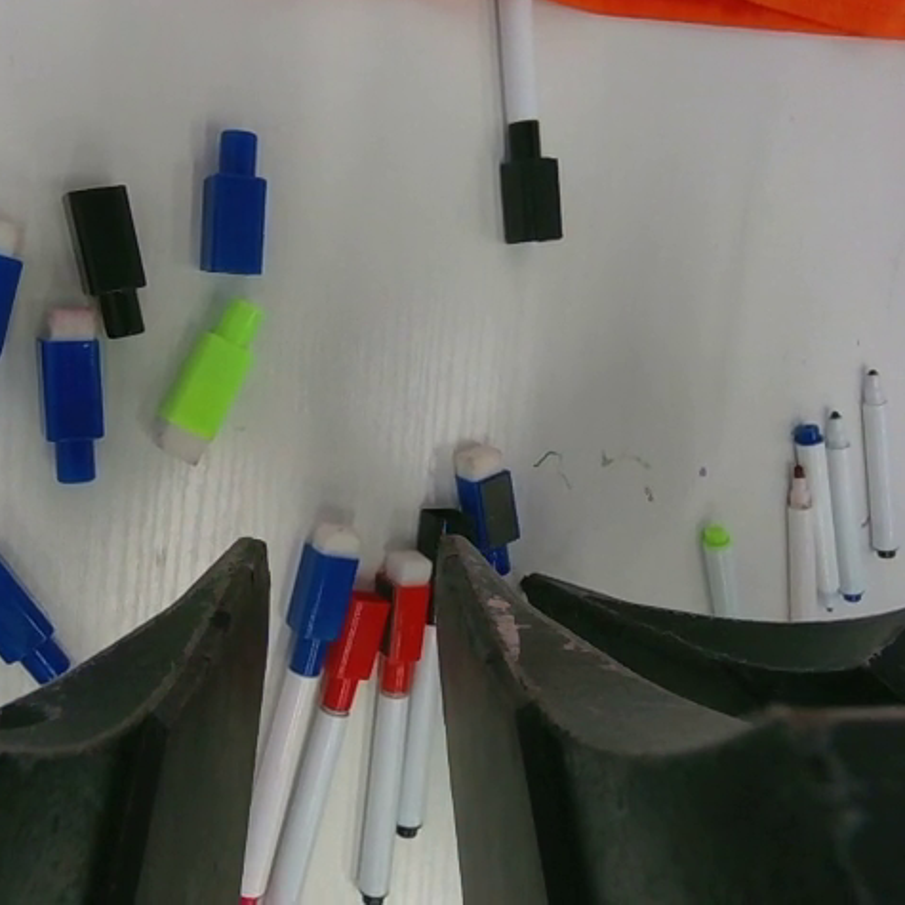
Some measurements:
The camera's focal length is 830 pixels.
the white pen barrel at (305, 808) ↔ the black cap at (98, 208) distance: 0.173 m.
